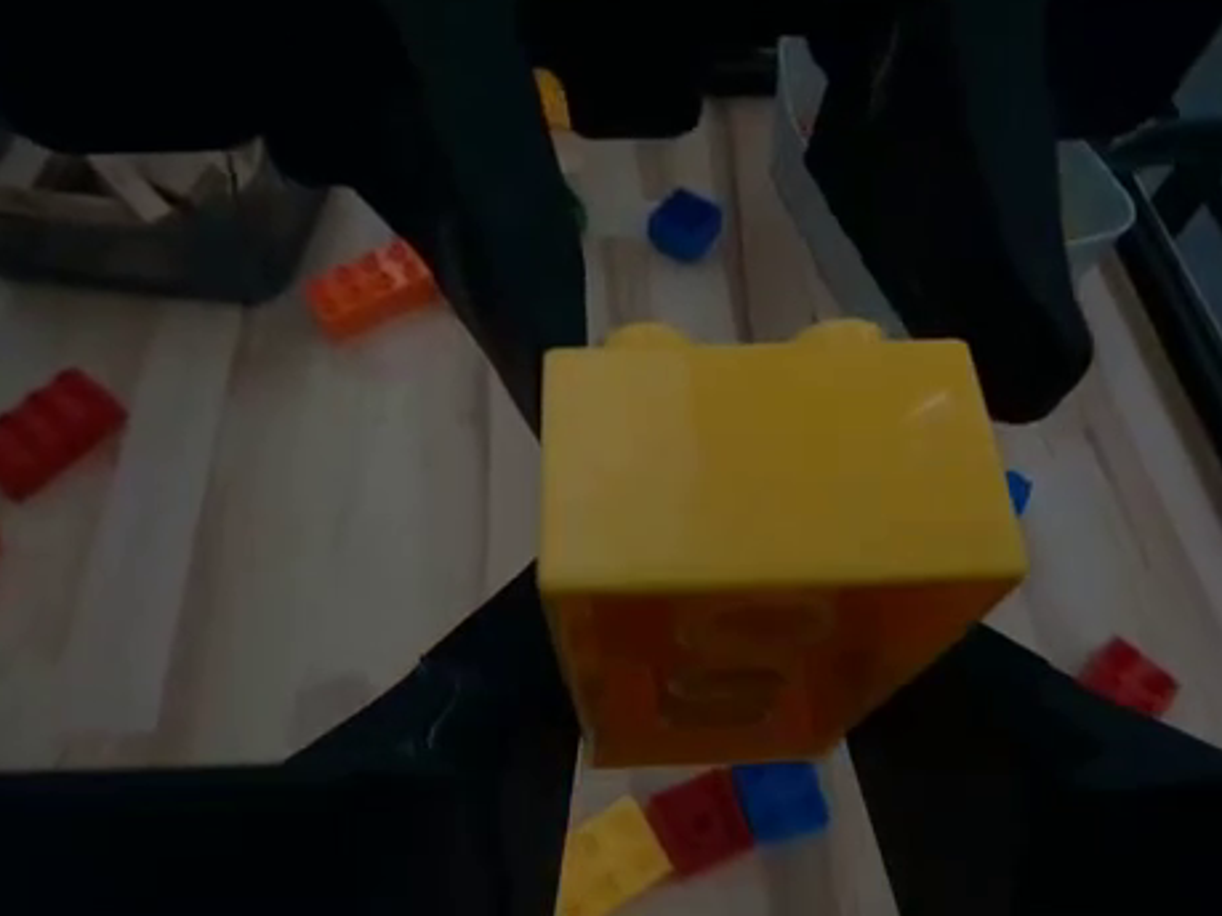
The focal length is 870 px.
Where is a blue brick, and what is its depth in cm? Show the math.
Pixel: (781, 800)
Opposite edges: (743, 809), (819, 786)
Apparent span = √((819 - 743)² + (809 - 786)²) = 79 px
True span ≈ 3.2 cm
Distance from the camera = focal length · true span / apparent span = 870 · 3.2 / 79 = 35.2 cm
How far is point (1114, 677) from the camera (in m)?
0.374
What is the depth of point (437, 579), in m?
0.403
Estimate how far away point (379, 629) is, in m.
0.389
